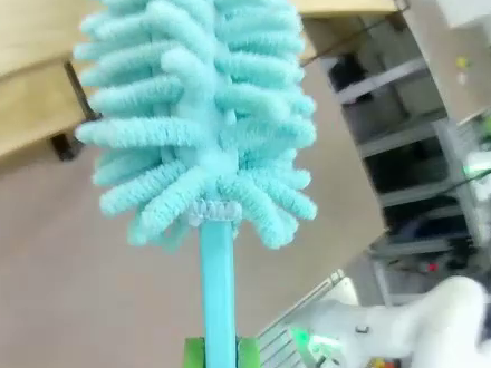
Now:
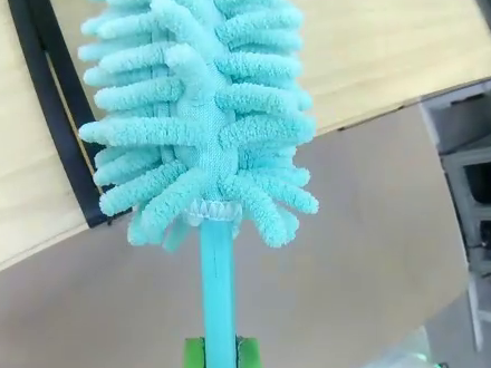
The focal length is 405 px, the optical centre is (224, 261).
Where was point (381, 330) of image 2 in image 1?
[315, 265]
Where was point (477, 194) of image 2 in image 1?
[377, 184]
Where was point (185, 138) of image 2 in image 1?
moved
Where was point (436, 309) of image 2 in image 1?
[360, 248]
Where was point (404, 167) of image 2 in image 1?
[316, 124]
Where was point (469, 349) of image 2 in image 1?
hidden
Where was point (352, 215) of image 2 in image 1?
hidden
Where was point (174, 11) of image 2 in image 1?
moved
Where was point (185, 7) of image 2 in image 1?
moved
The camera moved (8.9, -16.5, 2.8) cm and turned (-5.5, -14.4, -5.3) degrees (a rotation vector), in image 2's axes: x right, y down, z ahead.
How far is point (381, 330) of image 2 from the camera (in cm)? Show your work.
Match in image 1: (315, 265)
Lens distortion: too large to triangulate
Estimated depth ≈ 69.4 cm
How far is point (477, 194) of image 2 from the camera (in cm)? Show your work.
Match in image 1: (377, 184)
Lens distortion: too large to triangulate
Estimated depth ≈ 174.0 cm
